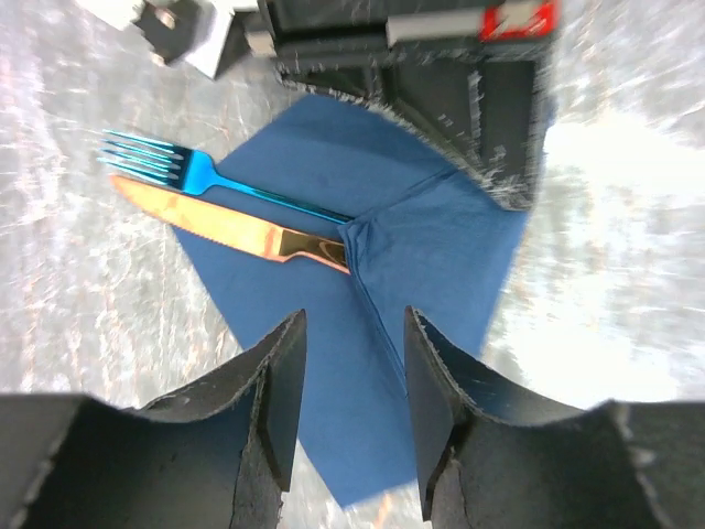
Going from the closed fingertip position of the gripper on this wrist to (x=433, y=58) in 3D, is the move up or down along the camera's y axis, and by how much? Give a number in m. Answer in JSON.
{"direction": "up", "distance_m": 0.087}

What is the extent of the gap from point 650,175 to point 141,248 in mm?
268

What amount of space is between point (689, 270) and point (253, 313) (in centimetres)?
21.4

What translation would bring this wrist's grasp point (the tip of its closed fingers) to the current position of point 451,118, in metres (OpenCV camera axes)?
(0.038, -0.076, 0.019)

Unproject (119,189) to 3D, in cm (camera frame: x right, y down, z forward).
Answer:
(-14.0, -4.5, 25.0)

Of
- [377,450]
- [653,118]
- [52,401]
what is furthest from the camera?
[377,450]

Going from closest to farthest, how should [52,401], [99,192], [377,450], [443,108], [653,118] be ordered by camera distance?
[52,401], [443,108], [653,118], [377,450], [99,192]

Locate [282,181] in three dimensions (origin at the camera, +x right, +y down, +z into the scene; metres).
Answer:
(-0.040, -0.045, 0.228)

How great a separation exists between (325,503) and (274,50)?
0.230m

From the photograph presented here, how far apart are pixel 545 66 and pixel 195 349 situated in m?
0.224

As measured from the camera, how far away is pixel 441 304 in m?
0.217

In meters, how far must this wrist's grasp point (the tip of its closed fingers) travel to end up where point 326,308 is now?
0.082

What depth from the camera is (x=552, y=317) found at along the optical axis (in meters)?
0.207

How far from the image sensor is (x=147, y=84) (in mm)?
242

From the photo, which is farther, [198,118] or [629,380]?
[198,118]

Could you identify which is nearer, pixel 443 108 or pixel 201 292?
pixel 443 108

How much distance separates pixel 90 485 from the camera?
0.035m

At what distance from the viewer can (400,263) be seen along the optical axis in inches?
8.62

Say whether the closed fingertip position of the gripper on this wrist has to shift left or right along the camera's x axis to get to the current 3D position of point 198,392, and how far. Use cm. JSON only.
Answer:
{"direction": "left", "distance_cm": 2.8}

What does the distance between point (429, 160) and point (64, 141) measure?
21.8 centimetres

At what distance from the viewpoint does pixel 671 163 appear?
190 mm

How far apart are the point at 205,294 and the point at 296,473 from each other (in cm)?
11.5

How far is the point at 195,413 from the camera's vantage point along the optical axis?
0.216ft

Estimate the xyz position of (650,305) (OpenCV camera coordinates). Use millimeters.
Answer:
(135, 18, 198)

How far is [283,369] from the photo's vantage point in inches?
3.94

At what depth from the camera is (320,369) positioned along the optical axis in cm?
23.5
